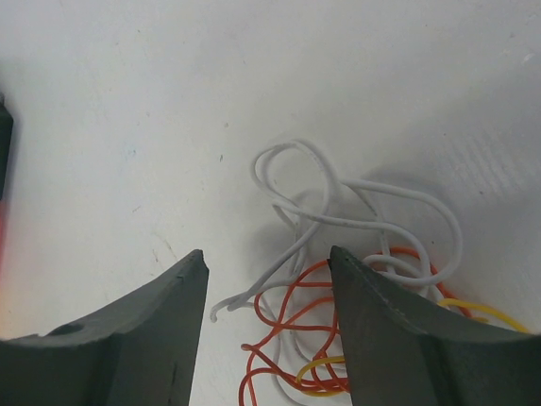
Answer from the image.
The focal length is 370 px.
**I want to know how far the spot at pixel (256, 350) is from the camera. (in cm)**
roughly 17.9 cm

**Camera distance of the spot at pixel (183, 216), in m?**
roughly 0.213 m

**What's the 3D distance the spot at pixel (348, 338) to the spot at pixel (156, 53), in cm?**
roughly 18.7 cm

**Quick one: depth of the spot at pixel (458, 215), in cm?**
roughly 12.5 cm

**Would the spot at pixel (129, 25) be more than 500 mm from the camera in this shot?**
no

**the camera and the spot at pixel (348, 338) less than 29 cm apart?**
yes

